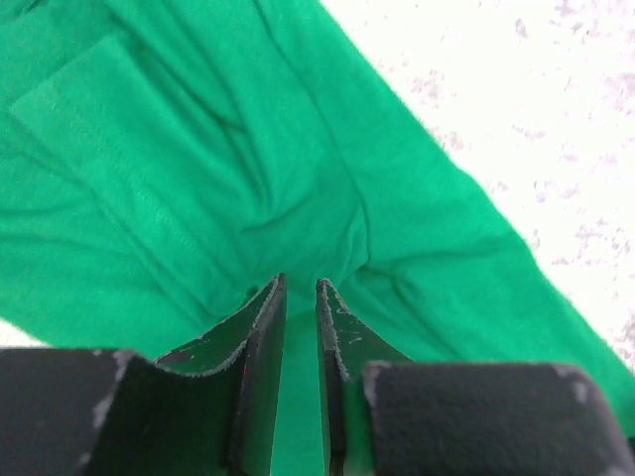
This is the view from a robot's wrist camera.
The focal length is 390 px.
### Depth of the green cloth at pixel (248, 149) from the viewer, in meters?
Around 0.194m.

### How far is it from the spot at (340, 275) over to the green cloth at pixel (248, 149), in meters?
Around 0.084m.

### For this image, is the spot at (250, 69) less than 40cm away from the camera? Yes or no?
Yes.

